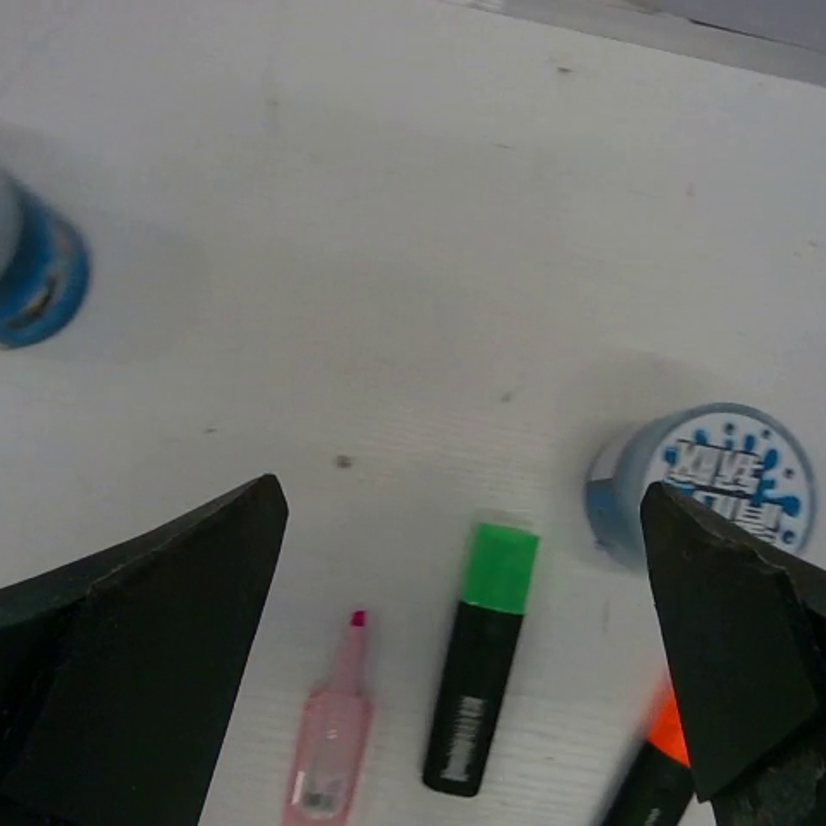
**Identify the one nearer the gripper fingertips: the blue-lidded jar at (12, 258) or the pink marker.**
pink marker

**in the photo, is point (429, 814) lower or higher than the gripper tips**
lower

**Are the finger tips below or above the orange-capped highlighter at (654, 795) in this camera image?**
above

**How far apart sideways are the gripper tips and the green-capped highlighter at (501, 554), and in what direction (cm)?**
1.1 right

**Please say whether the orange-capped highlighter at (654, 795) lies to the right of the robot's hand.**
yes

